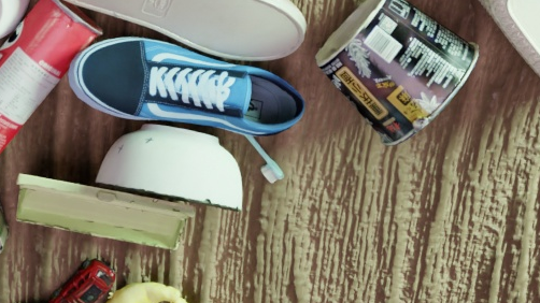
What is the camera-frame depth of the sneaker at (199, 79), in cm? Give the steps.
Edge pixels: (68, 69), (304, 100)
Real span across the line of sight: about 23.6 cm
Span in pixels = sqrt((304 - 68)^2 + (100 - 69)^2) = 238 px
Focal length: about 990 px
Depth = focal length * real span / span in pixels = 990 * 23.6 / 238 = 98.2 cm
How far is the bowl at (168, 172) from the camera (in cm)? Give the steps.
Edge pixels: (104, 155), (242, 180)
Real span across the line of sight: about 14.6 cm
Span in pixels = sqrt((242 - 104)^2 + (180 - 155)^2) = 140 px
Depth = focal length * real span / span in pixels = 990 * 14.6 / 140 = 103.2 cm
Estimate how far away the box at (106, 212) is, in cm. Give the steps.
Edge pixels: (18, 196), (186, 227)
Real span across the line of sight: about 18.4 cm
Span in pixels = sqrt((186 - 18)^2 + (227 - 196)^2) = 171 px
Depth = focal length * real span / span in pixels = 990 * 18.4 / 171 = 106.5 cm
